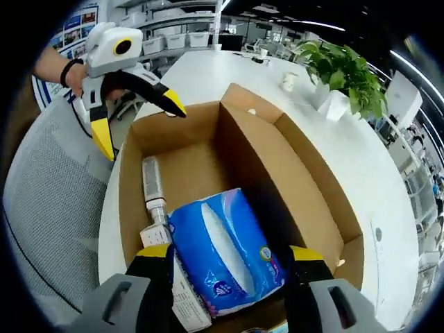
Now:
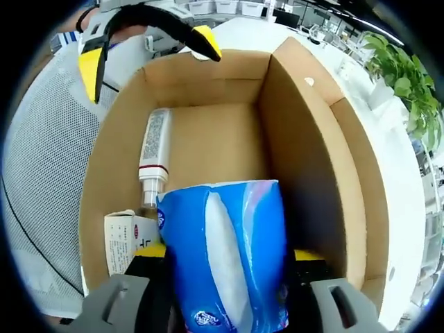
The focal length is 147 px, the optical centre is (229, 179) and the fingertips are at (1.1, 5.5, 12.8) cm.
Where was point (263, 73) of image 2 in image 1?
[216, 116]
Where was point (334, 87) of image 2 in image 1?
[273, 108]
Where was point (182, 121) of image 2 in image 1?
[165, 162]
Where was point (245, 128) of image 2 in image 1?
[211, 159]
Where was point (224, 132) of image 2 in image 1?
[197, 165]
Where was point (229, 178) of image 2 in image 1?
[210, 193]
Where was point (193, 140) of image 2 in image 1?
[178, 175]
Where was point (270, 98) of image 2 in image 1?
[225, 134]
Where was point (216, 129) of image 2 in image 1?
[191, 164]
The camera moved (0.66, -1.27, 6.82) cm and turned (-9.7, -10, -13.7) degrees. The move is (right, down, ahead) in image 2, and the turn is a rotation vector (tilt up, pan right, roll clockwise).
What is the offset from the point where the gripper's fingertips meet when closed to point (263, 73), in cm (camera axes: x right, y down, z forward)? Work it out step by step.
Same point in image 1: (216, 116)
Lens distortion: too large to triangulate
Depth by eye ≈ 13.9 cm
Right of the camera ≈ 4.1 cm
Down from the camera ≈ -12.7 cm
From the fingertips = (right, down, depth) - fingertips = (4.1, -12.7, 13.9) - (1.1, 5.5, 12.8) = (3.0, -18.2, 1.1) cm
Between the fingers? no
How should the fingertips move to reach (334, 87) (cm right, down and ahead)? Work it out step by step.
Same point in image 1: (273, 108)
Lens distortion: too large to triangulate
Depth by eye ≈ 15.1 cm
Right of the camera ≈ 16.6 cm
Down from the camera ≈ -14.5 cm
From the fingertips = (right, down, depth) - fingertips = (16.6, -14.5, 15.1) - (1.1, 5.5, 12.8) = (15.5, -20.0, 2.3) cm
Between the fingers? no
